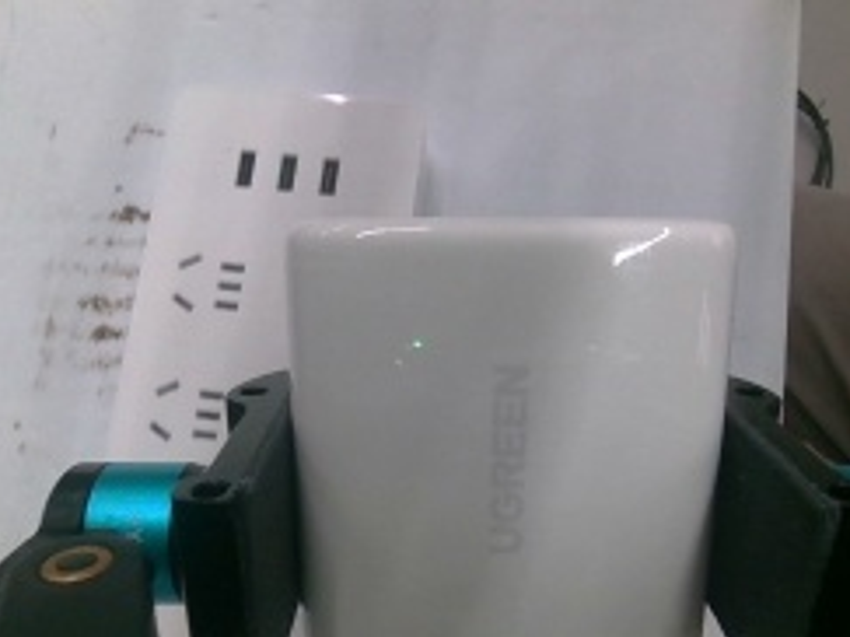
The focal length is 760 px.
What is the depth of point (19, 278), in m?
0.273
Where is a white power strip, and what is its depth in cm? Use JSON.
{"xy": [281, 162], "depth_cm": 24.6}
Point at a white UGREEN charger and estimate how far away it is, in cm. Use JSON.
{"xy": [512, 341], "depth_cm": 8.9}
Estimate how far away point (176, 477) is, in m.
0.089
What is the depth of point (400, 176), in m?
0.244
